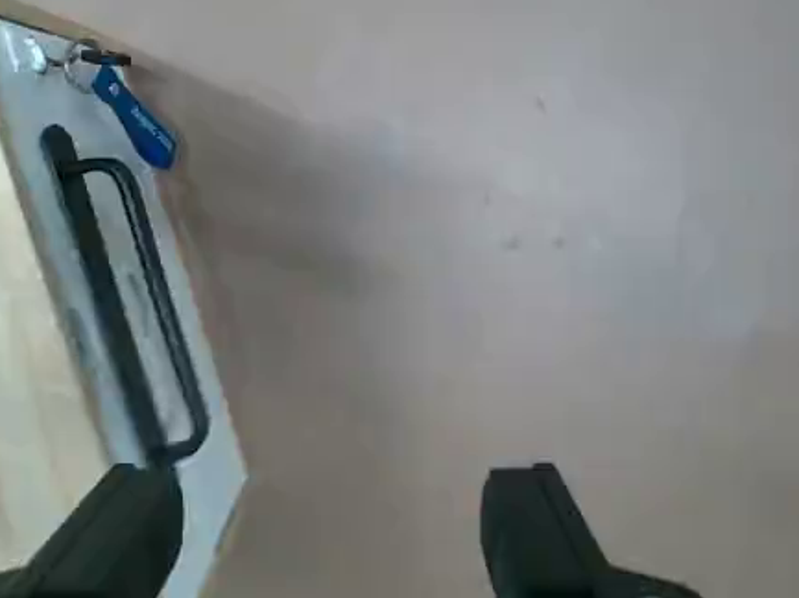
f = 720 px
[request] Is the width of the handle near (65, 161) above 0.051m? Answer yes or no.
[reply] no
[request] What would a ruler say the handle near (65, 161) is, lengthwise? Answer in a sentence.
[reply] The length of the handle near (65, 161) is about 0.167m.
